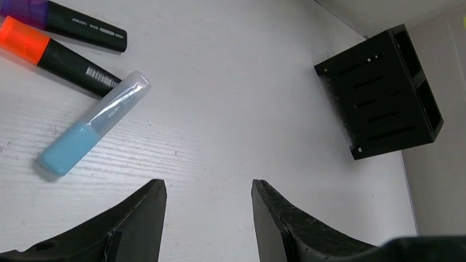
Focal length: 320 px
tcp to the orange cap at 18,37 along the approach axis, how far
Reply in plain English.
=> 138 millimetres in the pointing direction.
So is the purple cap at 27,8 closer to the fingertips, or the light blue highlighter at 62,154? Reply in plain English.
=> Should be the light blue highlighter.
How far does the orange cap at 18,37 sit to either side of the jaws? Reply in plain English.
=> For the orange cap at 18,37: 149 millimetres to the left.
